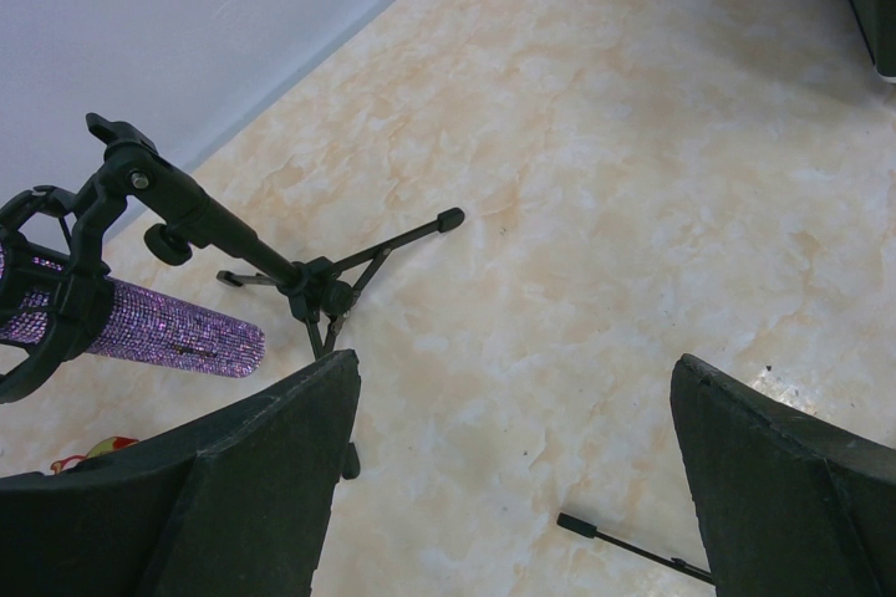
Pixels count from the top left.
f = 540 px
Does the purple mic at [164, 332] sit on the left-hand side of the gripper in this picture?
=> Yep.
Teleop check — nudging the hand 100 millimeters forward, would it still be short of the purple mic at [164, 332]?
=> Nope.
